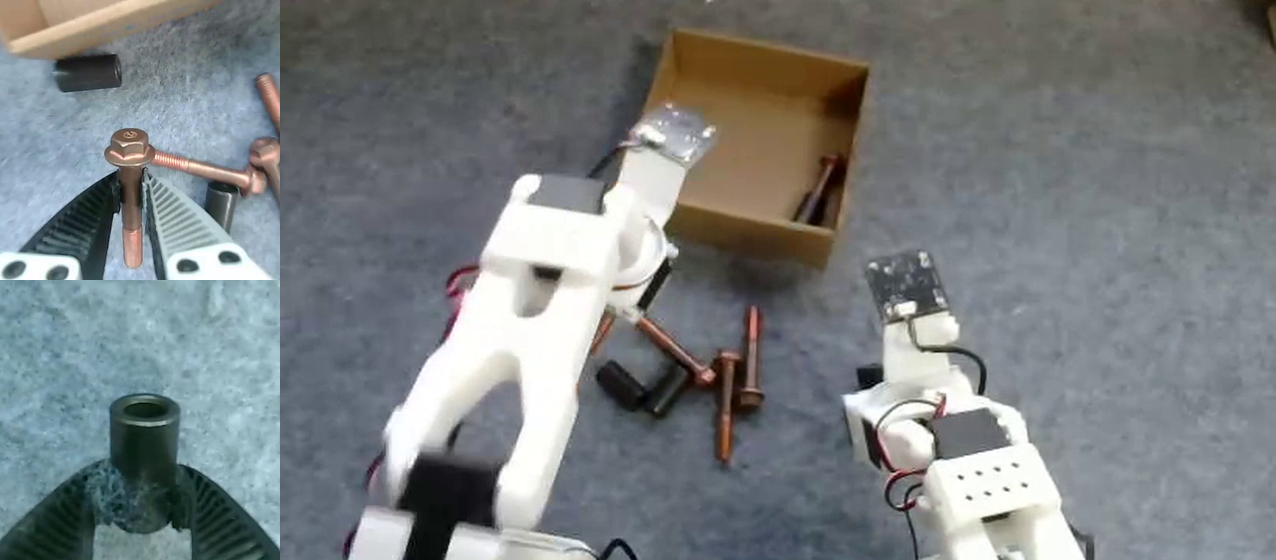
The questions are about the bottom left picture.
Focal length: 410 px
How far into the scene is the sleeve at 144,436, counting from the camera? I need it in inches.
4 inches
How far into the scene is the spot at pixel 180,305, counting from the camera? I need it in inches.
5 inches
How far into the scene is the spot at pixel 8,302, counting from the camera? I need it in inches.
5 inches
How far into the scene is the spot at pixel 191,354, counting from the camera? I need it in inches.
5 inches
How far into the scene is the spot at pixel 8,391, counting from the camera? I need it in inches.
6 inches
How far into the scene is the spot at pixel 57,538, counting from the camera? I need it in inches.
4 inches
